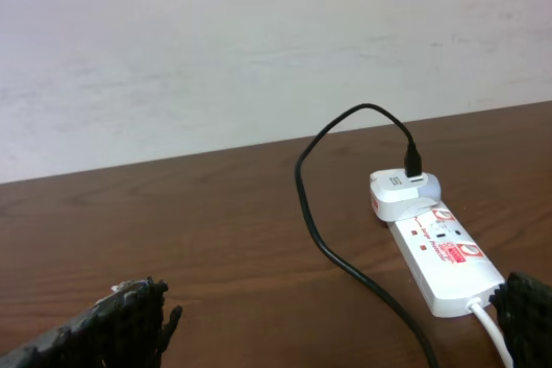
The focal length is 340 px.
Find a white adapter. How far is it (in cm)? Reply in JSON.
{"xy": [405, 196], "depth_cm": 33.7}
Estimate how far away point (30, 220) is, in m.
0.476
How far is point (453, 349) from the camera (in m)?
0.248
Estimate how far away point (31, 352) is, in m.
0.063
